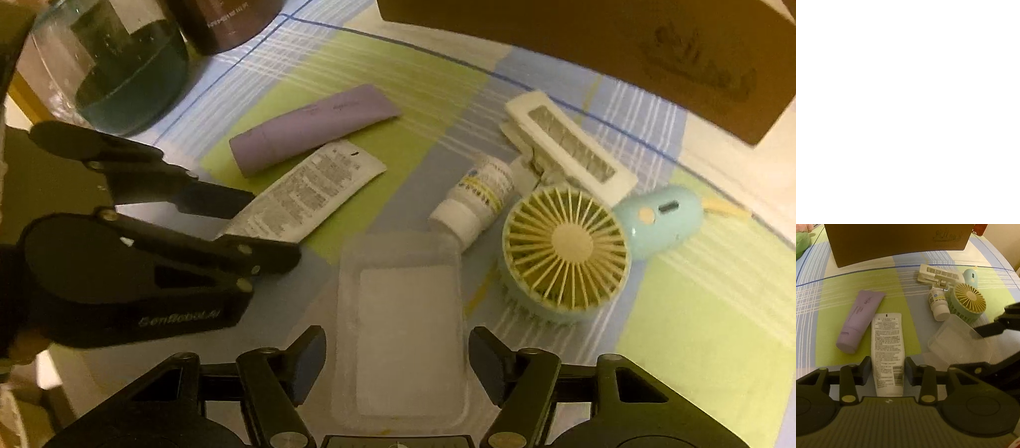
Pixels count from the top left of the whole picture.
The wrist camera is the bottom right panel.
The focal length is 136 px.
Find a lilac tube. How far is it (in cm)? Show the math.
Pixel: (860, 322)
Endpoints: (848, 314), (868, 325)
Apparent size = √((868 − 848)² + (325 − 314)²) = 23 px
Real size ≈ 3.2 cm
Distance = focal length × real size / apparent size = 136 × 3.2 / 23 = 18.9 cm
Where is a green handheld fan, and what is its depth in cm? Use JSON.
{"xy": [967, 302], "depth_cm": 17.7}
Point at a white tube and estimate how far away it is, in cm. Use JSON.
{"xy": [887, 350], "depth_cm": 15.6}
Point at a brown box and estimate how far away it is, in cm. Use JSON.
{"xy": [897, 235], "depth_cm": 22.2}
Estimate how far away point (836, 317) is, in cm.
20.1
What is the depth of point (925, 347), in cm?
18.2
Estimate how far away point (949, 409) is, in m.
0.049
